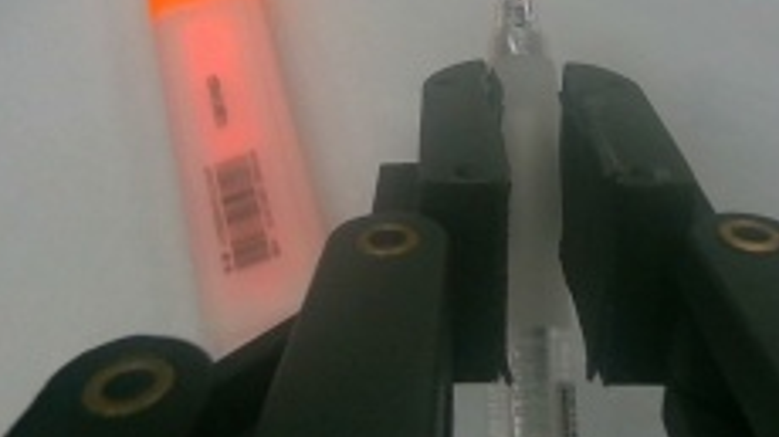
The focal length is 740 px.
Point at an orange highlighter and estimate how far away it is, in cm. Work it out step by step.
Position in the image: (252, 211)
Opposite edges: (172, 120), (282, 101)
Apparent span = sqrt((282 - 172)^2 + (120 - 101)^2) = 112 px
Physical span: about 2.2 cm
Depth = focal length * physical span / apparent span = 740 * 2.2 / 112 = 14.5 cm
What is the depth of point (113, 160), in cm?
16.3
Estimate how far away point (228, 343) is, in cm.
13.0
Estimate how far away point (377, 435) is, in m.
0.051
